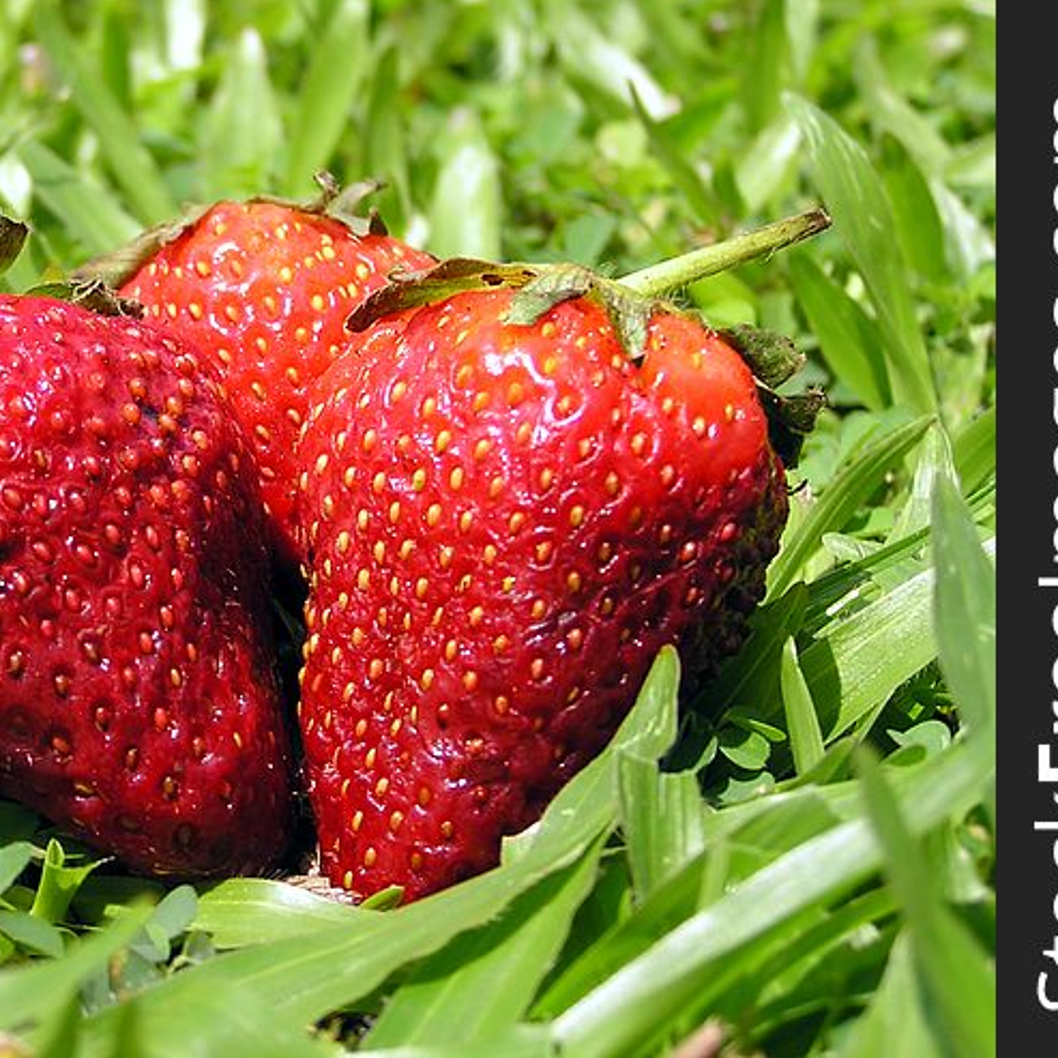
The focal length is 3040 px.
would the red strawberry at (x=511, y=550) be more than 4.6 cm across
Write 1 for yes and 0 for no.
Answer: 0
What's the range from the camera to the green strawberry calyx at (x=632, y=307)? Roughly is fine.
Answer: About 17 cm.
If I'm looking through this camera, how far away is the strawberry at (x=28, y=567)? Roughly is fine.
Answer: Estimated at 17 cm.
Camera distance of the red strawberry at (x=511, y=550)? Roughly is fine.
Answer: Around 17 cm.
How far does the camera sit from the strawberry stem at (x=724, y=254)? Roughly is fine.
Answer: Somewhere near 18 cm.
